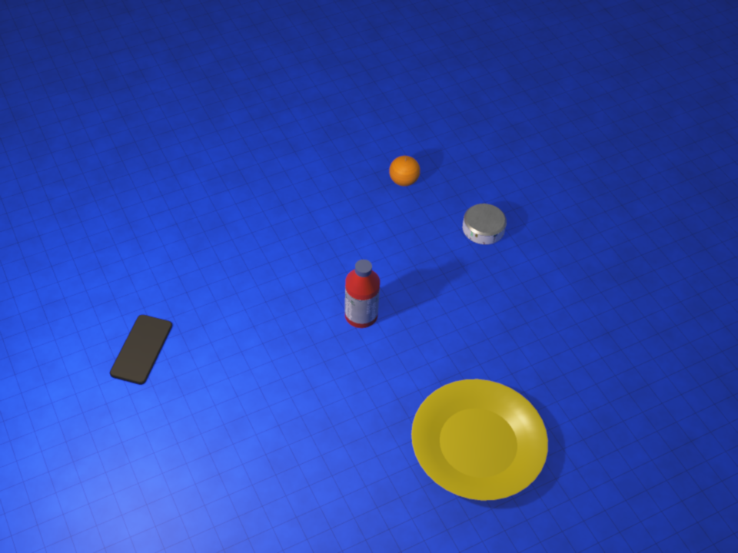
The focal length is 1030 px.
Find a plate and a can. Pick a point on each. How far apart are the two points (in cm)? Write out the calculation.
Plate: at (480, 439), depth ~ 177.6 cm
Can: at (484, 223), depth ~ 203.6 cm
Difference in the image plane ~ 38.7 cm
Depth difference = 203.6 - 177.6 = 26.0 cm
Straight-line distance = sqrt(difference in the image plane**2 + depth difference**2) = sqrt(38.7**2 + 26.0**2) = 46.6 cm
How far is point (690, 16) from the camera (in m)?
2.513
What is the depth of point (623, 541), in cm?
167.4
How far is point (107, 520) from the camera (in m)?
1.667
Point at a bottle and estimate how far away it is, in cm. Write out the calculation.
Position in the image: (362, 295)
Edge pixels: (345, 293), (378, 294)
Apparent size = sqrt((378 - 345)**2 + (294 - 293)**2) = 33 px
Actual size ~ 6.1 cm
Depth = focal length * actual size / apparent size = 1030 * 6.1 / 33 = 190.4 cm
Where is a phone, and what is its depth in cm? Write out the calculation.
Position in the image: (141, 349)
Edge pixels: (125, 341), (157, 357)
Apparent size = sqrt((157 - 125)**2 + (357 - 341)**2) = 36 px
Actual size ~ 6.7 cm
Depth = focal length * actual size / apparent size = 1030 * 6.7 / 36 = 191.7 cm
